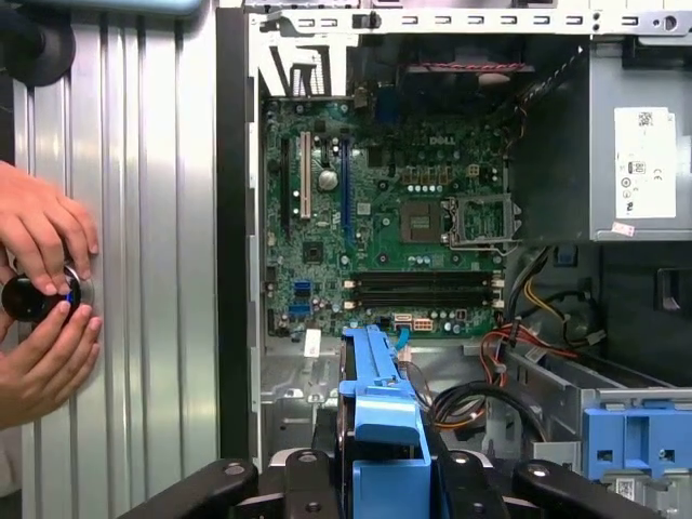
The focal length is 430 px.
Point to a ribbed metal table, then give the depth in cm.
(151, 271), 45.9 centimeters
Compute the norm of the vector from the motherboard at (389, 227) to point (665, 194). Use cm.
approx 23.0 centimeters
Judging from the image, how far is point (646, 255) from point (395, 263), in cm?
About 22.8 centimeters.
